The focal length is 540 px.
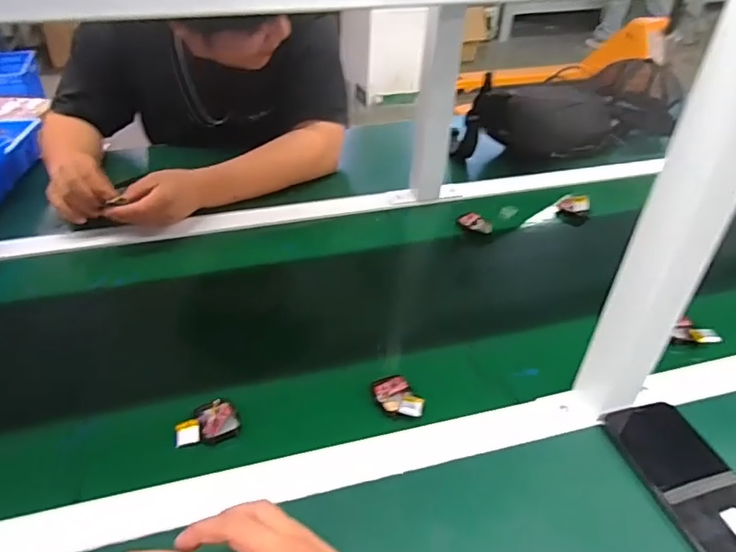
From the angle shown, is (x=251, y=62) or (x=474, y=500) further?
(x=251, y=62)

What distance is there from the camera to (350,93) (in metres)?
2.83

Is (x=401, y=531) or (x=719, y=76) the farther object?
(x=401, y=531)

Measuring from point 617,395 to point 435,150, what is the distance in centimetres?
43.1

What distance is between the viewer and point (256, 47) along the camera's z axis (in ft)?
2.48

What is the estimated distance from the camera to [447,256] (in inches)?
38.39

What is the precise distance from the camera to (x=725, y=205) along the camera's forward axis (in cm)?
39.4

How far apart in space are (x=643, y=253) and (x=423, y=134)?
16.22 inches

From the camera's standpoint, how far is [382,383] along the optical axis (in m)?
0.54

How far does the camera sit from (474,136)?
35.93 inches

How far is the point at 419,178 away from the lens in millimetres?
819

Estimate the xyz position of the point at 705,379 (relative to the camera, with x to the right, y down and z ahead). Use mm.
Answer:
(337, 103, 564)

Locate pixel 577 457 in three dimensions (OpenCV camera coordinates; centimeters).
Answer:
(18.4, 16.0, 49.0)

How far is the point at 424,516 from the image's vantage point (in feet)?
1.48

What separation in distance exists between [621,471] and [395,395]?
20.3 cm

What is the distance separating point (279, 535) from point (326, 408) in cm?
18.9

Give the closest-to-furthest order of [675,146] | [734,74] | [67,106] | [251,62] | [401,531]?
[734,74]
[675,146]
[401,531]
[251,62]
[67,106]

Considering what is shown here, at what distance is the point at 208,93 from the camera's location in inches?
35.78

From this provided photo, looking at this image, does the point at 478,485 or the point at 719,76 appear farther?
the point at 478,485

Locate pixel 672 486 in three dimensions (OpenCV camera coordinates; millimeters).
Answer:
(250, 173, 462)

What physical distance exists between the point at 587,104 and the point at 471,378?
624 millimetres

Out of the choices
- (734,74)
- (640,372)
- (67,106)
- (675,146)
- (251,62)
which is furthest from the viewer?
(67,106)

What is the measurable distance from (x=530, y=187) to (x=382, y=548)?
597 mm
